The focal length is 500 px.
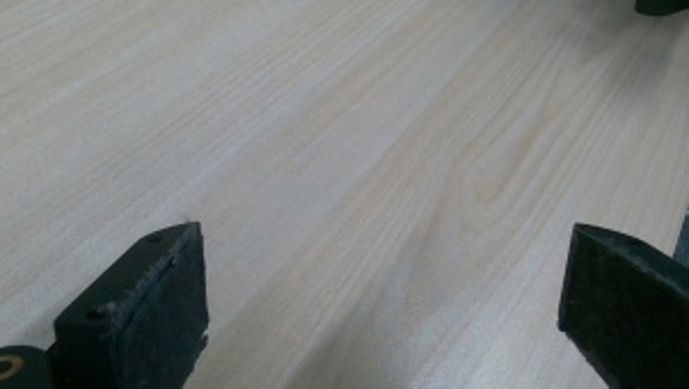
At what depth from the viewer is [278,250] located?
135 mm

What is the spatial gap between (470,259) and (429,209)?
0.020 m

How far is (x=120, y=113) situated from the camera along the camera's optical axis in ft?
0.468

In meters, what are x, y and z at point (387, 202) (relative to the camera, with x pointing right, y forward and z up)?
(0.013, 0.155, -0.003)

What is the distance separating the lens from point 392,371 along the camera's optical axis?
127 mm

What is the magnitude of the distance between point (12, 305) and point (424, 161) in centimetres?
12.3

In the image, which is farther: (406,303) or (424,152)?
(424,152)

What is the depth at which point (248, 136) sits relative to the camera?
152 millimetres

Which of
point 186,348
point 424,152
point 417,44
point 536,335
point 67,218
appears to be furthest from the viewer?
point 417,44

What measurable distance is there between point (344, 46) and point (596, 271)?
0.127 m

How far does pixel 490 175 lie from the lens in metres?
0.174

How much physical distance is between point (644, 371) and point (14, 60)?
0.553 feet

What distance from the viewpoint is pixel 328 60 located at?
7.03 inches

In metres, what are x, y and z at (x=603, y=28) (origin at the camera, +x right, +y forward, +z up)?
(0.127, 0.248, 0.081)

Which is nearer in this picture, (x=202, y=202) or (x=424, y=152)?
(x=202, y=202)

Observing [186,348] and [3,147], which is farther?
[3,147]

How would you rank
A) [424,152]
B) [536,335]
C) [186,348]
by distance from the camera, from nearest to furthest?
1. [186,348]
2. [536,335]
3. [424,152]

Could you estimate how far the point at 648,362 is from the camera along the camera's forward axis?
7.4 cm

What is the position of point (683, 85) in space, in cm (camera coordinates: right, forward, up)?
(16.5, 24.4, 5.3)

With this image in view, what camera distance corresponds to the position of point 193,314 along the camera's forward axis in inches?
3.40

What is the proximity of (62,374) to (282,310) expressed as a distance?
68 millimetres

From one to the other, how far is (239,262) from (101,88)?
67 millimetres

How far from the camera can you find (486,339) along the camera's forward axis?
5.52 inches
